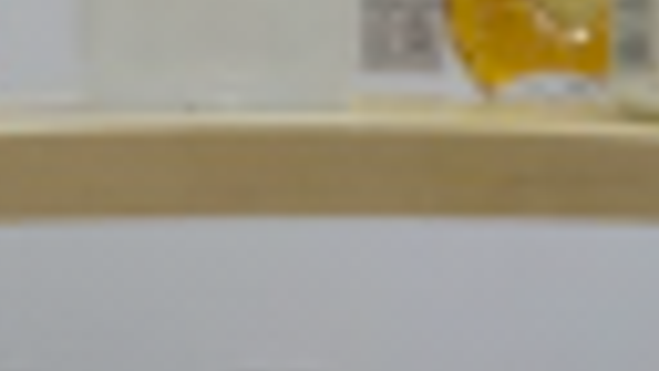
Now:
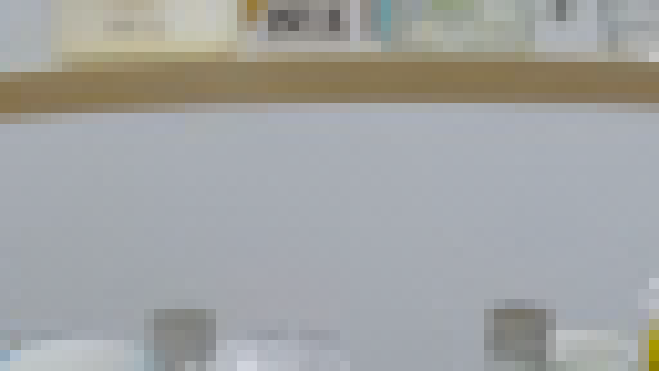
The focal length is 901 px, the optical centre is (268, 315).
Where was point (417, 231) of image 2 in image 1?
[409, 271]
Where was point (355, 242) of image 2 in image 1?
[344, 281]
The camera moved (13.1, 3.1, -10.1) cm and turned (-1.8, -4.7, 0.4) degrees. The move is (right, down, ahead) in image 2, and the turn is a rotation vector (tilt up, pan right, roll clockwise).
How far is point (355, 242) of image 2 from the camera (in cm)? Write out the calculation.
Same point in image 1: (344, 281)
Lens distortion: small
Corrected for the turn = (344, 281) rotated by (1.8, 4.7, -0.4) degrees = (419, 251)
Parallax in x = 419 − 355 = 64 px
Pixels from centre = 419 − 268 = 151 px
Depth = (focal length × move right − pixels from centre × move ahead) / parallax = (901 × 13.1 − 151 × (-10.1)) / 64 = (11803.1 − (-1525.1)) / 64 = 13328.2 / 64 = 208.3 cm
